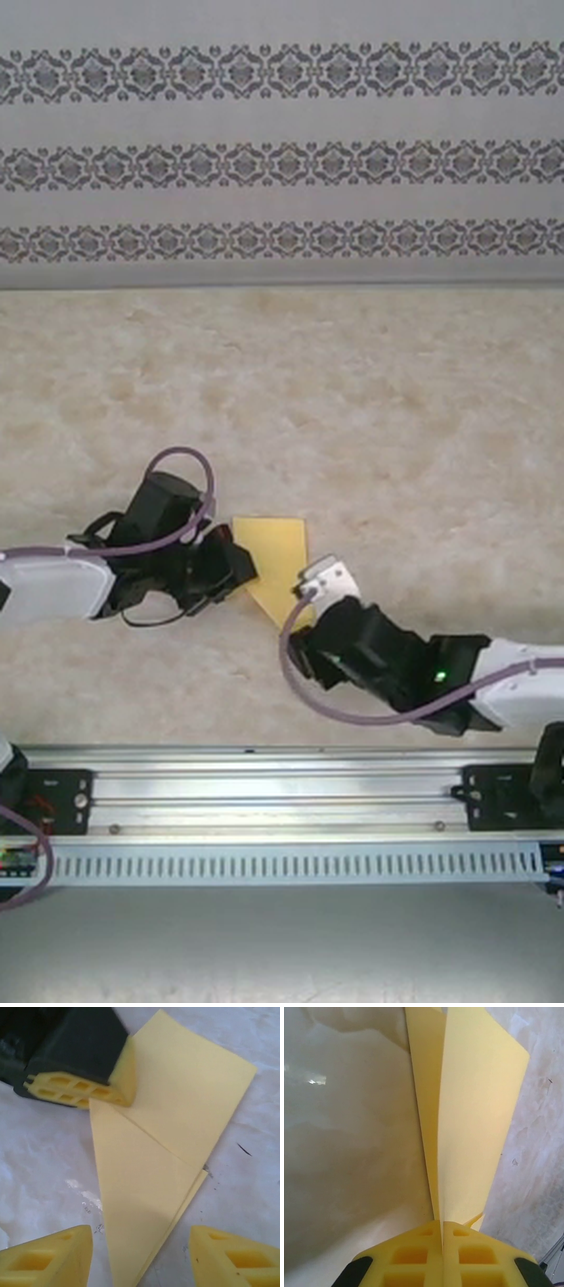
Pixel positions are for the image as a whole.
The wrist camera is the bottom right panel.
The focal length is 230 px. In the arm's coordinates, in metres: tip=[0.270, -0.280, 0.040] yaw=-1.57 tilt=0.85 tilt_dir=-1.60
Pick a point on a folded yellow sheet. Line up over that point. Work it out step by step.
Folded yellow sheet: at (471, 1124)
Spot straight below the gripper: (403, 1204)
Gap right in the image ≈ 0.047 m
Gap up in the image ≈ 0.029 m
Image right, in the arm's axes = (cos(yaw), sin(yaw)) = (cos(-1.57), sin(-1.57)) = (0.001, -1.000)
Image up, in the arm's axes = (-sin(yaw), cos(yaw)) = (1.000, 0.001)
Move = gap right × image right + gap up × image up = 0.047 × (0.001, -1.000) + 0.029 × (1.000, 0.001) = (0.029, -0.047) m
Goal = tip + move = (0.270, -0.280) + (0.029, -0.047) = (0.299, -0.327) m
Length of the move = √(0.029² + (-0.047)²) = 0.055 m
Already lined up (within 0.02 m)? 0.055 ≥ 0.02, so no
